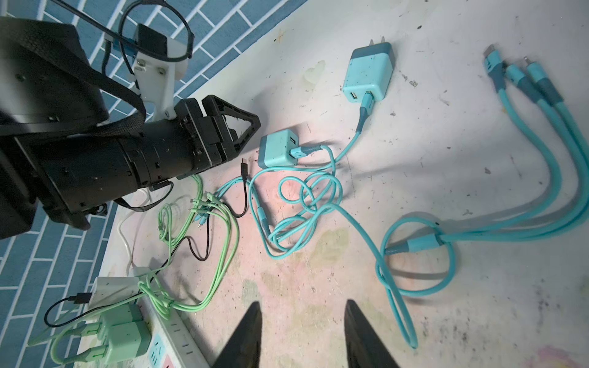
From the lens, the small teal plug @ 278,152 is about 24.4 centimetres away.
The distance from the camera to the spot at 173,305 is 31.5 centimetres.
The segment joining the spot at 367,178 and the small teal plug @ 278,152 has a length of 10.4 centimetres.
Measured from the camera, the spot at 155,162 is 19.5 centimetres away.
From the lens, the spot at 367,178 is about 20.4 centimetres away.
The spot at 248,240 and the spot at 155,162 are 13.7 centimetres apart.
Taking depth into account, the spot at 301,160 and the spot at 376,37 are 16.0 centimetres apart.
